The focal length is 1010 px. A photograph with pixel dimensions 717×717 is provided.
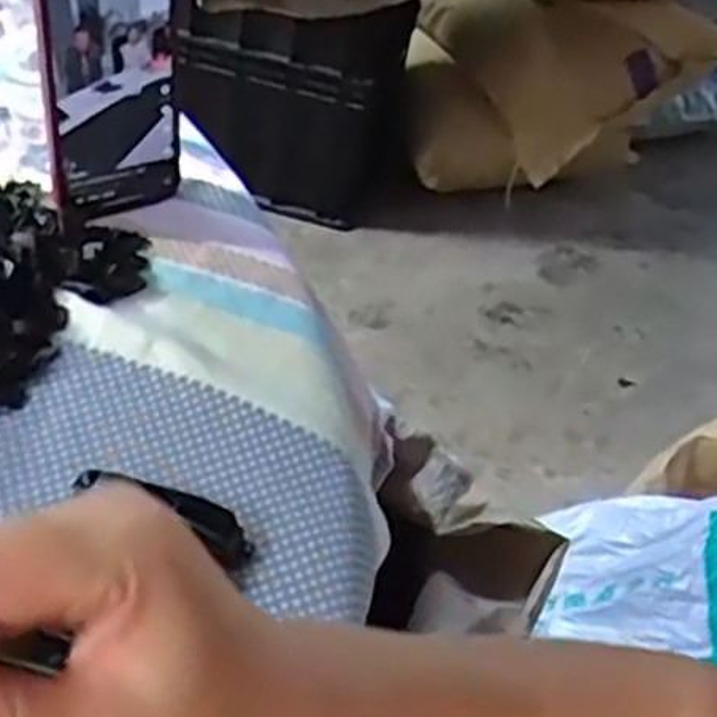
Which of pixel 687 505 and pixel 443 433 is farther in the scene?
pixel 443 433

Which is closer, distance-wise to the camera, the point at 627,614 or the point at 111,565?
the point at 111,565

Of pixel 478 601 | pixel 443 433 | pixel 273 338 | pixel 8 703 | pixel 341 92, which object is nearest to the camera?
pixel 8 703

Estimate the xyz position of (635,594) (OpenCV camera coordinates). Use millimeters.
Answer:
(285, 244, 1065)

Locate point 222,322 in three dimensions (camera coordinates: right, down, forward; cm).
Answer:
(-6.9, -1.8, 50.8)

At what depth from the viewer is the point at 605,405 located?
1.699 m

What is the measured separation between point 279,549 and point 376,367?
50.29 inches

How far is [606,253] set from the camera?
6.956 ft

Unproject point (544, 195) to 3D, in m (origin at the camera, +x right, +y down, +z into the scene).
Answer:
(0.389, -0.340, 2.145)

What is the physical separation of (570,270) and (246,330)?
1.656 m

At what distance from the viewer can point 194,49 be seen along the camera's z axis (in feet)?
6.304

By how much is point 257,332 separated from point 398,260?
56.93 inches

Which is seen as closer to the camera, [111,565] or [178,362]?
[111,565]

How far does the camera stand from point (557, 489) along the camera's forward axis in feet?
5.201

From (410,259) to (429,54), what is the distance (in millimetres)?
697

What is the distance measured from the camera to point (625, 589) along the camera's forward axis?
42.37 inches

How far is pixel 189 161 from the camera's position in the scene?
0.622 metres

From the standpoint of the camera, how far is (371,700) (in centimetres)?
27.4

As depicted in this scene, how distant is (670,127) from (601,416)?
1160mm

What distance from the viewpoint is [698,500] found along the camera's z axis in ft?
3.631

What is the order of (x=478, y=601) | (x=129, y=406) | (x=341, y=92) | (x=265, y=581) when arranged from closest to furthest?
(x=265, y=581)
(x=129, y=406)
(x=478, y=601)
(x=341, y=92)

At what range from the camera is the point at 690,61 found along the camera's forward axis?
2252mm

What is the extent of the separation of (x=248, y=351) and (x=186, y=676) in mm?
276
